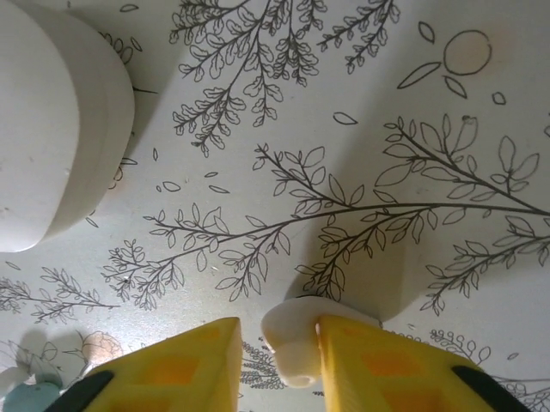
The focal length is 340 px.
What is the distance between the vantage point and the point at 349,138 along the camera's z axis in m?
0.08

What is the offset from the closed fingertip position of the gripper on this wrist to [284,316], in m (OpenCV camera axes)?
(0.001, -0.004, 0.001)

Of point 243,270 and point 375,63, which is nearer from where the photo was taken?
point 375,63

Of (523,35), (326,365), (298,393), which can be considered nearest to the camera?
(523,35)

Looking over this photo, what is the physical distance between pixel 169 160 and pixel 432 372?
0.08m

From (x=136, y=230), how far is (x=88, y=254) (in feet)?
0.07

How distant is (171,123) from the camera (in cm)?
8.8

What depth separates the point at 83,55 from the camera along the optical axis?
0.07m

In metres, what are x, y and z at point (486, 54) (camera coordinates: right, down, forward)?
(0.043, -0.031, 0.069)

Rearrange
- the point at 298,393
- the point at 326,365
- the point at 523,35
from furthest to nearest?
the point at 298,393 → the point at 326,365 → the point at 523,35

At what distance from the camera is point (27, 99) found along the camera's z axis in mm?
66

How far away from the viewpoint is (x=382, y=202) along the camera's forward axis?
0.273ft

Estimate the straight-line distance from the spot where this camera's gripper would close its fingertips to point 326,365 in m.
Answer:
0.01

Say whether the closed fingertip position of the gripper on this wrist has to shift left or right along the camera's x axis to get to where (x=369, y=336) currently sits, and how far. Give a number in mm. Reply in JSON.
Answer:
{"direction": "right", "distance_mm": 20}

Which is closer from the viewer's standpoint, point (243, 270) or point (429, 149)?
point (429, 149)

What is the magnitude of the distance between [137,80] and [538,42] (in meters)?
0.09

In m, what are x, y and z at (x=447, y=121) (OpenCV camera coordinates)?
(0.038, -0.019, 0.074)

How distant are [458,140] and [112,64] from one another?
8.4cm

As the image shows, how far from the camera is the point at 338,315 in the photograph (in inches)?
3.66

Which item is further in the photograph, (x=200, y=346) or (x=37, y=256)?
(x=37, y=256)

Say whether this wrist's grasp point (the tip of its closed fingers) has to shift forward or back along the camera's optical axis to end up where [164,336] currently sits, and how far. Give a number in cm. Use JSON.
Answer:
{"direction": "forward", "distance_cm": 2.1}

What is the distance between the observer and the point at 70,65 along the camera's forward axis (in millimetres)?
66

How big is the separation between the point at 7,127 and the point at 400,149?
8.5cm

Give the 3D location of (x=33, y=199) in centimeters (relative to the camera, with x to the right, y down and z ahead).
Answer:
(-5.4, -0.1, 7.4)

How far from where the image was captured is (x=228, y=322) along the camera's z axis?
0.283ft

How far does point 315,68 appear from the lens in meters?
0.08

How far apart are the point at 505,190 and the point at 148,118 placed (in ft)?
0.29
